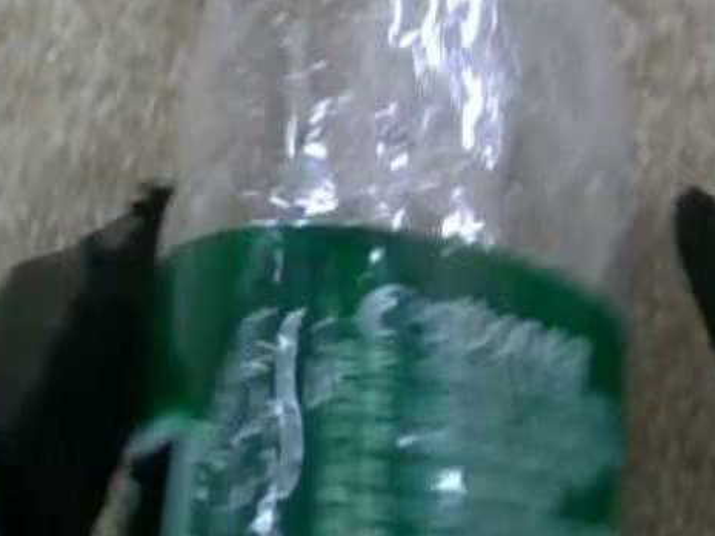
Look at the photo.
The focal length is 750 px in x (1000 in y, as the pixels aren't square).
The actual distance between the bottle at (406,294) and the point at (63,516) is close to 1.8 inches.
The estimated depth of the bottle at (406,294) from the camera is 3.4 inches.
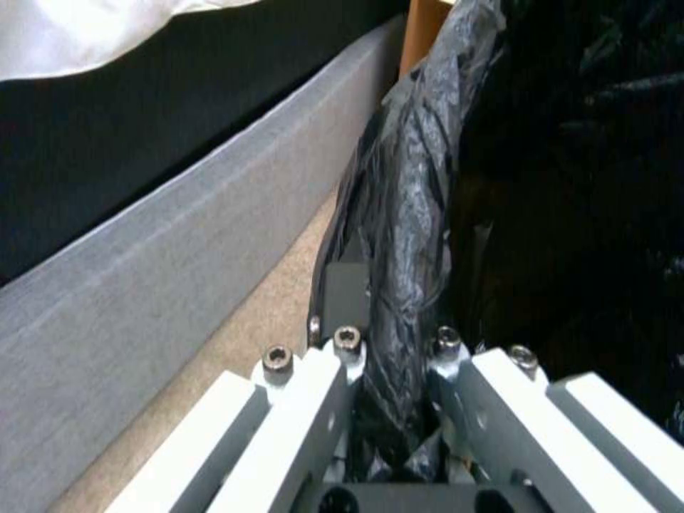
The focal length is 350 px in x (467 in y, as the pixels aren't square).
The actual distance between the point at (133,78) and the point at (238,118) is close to 6.5 inches.
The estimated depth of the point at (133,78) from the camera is 12.6 inches.
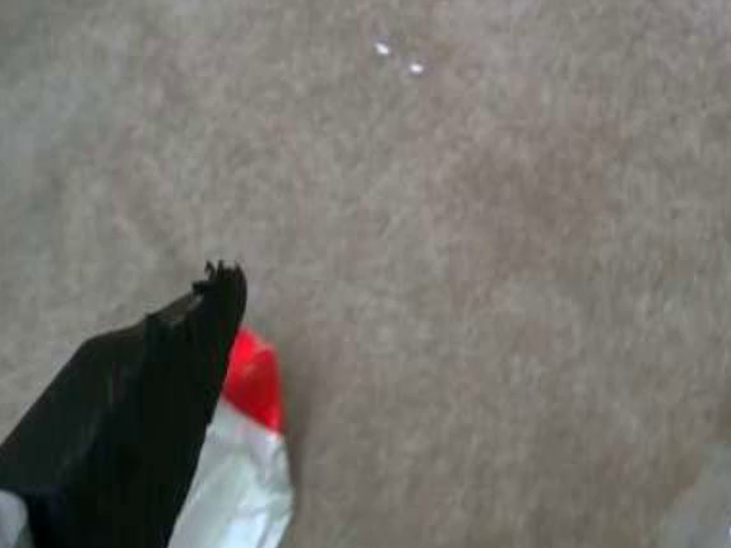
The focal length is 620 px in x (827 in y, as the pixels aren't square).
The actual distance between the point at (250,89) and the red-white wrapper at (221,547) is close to 9.2 inches.
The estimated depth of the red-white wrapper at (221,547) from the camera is 9.6 inches.
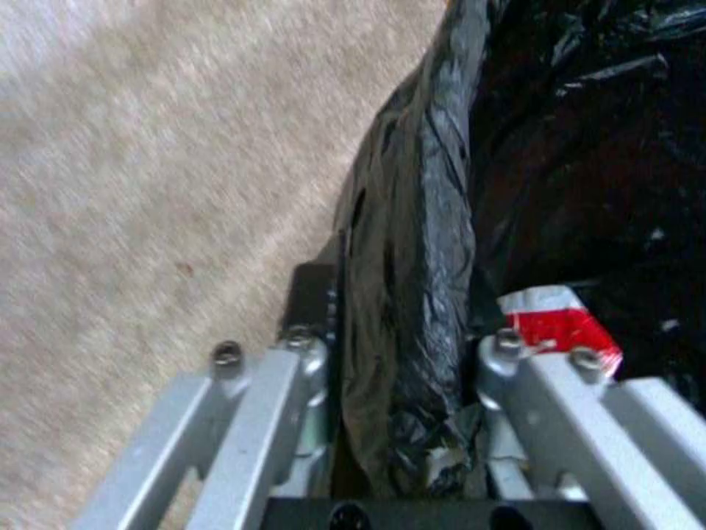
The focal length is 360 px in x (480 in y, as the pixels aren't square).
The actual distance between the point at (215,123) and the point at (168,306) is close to 5.4 inches.
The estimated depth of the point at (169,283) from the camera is 11.7 inches.
